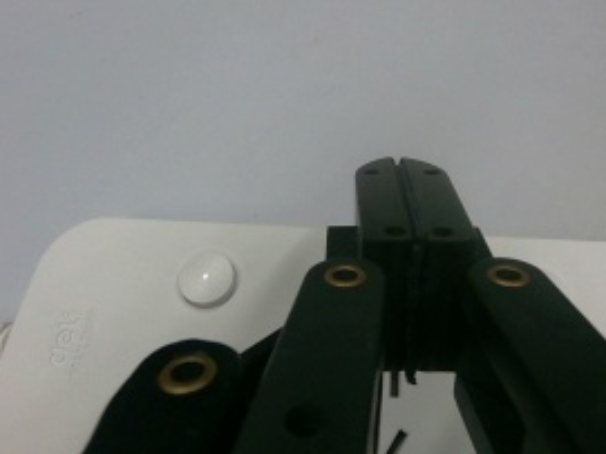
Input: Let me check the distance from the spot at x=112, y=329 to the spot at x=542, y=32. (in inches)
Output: 8.0 inches
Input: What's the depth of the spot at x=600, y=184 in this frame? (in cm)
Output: 16.4 centimetres
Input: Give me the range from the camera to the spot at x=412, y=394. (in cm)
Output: 11.2 centimetres
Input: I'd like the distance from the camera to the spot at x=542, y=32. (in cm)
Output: 20.1 centimetres
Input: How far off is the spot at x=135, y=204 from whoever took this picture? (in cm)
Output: 18.1 centimetres
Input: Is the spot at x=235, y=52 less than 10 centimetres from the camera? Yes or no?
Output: no
